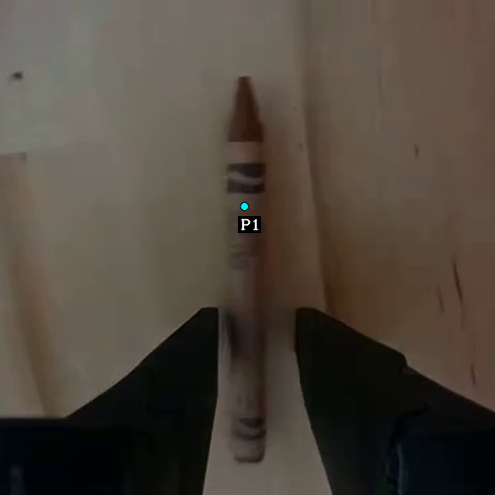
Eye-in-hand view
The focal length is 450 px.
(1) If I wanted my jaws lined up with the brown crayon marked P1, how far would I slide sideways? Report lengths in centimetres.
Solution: Left by 0.6 cm.
